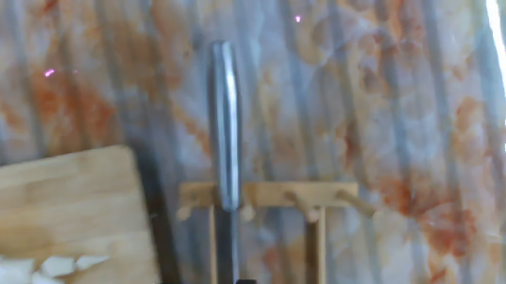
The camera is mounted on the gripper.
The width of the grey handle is 22 mm.
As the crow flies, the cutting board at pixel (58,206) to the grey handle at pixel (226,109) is 188 mm.
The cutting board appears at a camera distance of 385 mm.
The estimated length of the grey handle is 118 mm.
